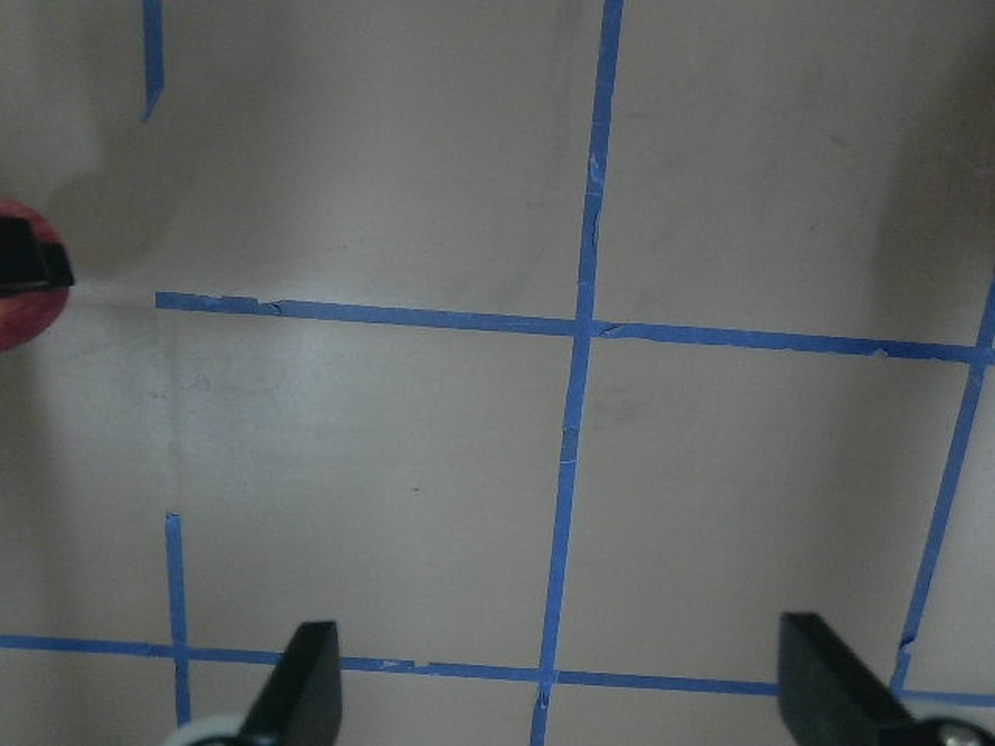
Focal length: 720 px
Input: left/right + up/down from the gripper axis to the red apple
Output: left: 229 millimeters, up: 65 millimeters
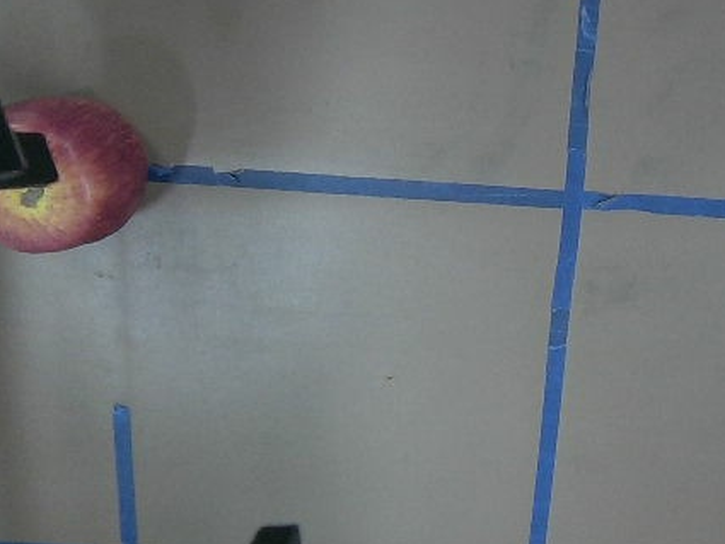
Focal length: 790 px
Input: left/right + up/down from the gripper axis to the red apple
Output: left: 190 millimeters, up: 80 millimeters
